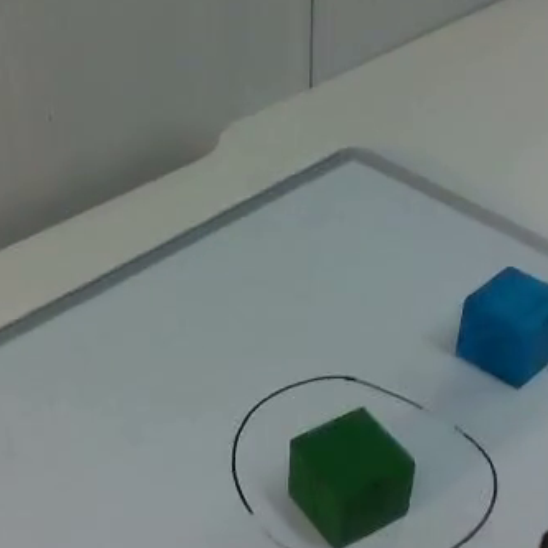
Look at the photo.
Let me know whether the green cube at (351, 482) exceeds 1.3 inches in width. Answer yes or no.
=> Yes.
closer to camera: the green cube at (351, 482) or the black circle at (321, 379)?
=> The green cube.
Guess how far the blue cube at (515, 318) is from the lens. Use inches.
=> 24.6 inches.
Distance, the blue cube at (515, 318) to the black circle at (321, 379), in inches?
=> 5.0 inches.
